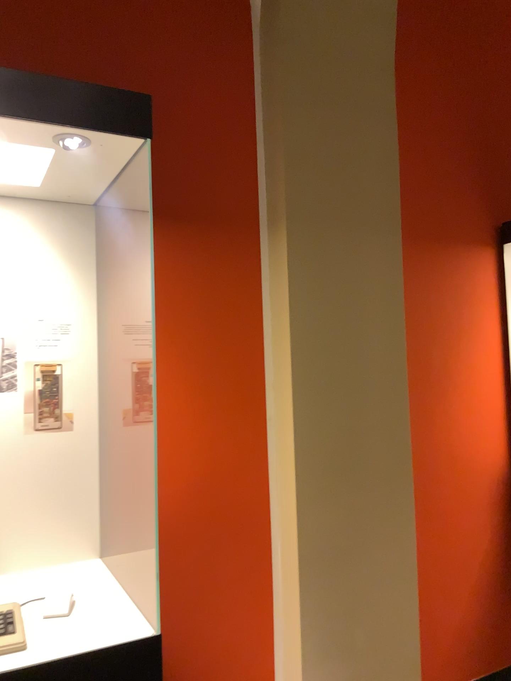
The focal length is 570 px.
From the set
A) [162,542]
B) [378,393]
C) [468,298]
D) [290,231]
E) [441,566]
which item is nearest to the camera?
[162,542]

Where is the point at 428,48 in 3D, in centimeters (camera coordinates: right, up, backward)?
(79, 129, -256)

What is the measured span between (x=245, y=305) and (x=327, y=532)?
0.85 m

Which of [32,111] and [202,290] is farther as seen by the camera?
[202,290]

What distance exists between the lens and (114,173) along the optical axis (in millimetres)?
1456

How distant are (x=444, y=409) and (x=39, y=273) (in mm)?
1864

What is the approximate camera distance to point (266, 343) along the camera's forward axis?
6.68 feet

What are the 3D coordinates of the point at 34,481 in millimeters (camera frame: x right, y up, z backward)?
(-434, -293, -1123)

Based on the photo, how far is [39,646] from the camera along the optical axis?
1153 millimetres

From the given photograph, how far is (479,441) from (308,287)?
115 centimetres

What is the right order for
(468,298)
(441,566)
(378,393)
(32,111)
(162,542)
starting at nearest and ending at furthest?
(32,111), (162,542), (378,393), (441,566), (468,298)

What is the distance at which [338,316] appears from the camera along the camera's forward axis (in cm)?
208

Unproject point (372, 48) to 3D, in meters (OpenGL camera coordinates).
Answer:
(0.47, 1.12, -2.24)

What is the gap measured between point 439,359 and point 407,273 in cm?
40

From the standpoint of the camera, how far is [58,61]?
5.77ft

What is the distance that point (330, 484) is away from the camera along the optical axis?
2016 mm

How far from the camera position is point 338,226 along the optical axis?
82.8 inches

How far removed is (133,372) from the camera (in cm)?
126

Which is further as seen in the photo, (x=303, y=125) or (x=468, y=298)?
(x=468, y=298)

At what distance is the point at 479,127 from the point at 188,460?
2.04 metres

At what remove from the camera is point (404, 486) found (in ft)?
7.32

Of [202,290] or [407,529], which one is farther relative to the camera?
[407,529]

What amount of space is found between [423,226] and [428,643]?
1.73 metres
